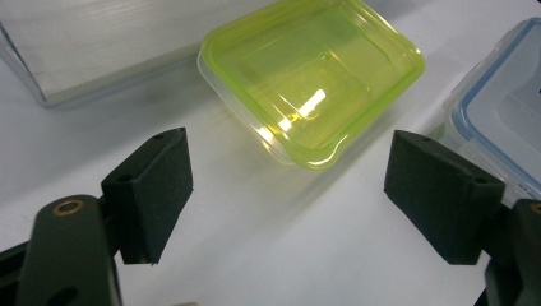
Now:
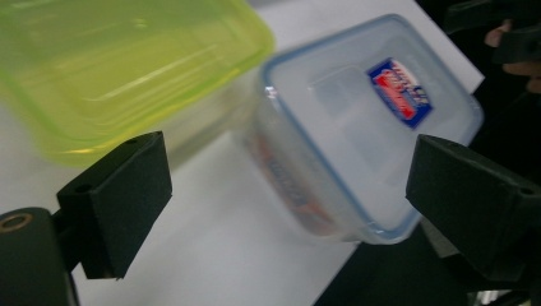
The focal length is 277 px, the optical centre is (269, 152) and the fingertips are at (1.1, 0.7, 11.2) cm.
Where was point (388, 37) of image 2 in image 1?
[538, 46]
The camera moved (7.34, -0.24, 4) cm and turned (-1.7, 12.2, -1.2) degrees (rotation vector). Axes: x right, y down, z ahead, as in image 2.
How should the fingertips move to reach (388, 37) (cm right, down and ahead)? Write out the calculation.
Same point in image 1: (538, 46)
Lens distortion: small
Corrected for the turn = (538, 46) rotated by (1.7, -12.2, 1.2) degrees = (446, 58)
Disparity in x = 446 - 388 = 58 px
Pixels from centre = 446 - 269 = 177 px
Depth = (focal length * move right - pixels from centre * move ahead) / disparity = (277 * 7.34 - 177 * 4) / 58 = (2033.18 - 708) / 58 = 1325.18 / 58 = 22.8 cm
Right of the camera = (x - centre x) * depth / focal length = (388 - 269) * 22.8 / 277 = 9.8 cm
Down from the camera = (y - centre y) * depth / focal length = (37 - 152) * 22.8 / 277 = -9.5 cm
Offset = (right, down, depth) - fingertips = (9.8, -9.5, 22.8) - (1.1, 0.7, 11.2) = (8.7, -10.2, 11.6) cm
Is that point where the fingertips would close? no
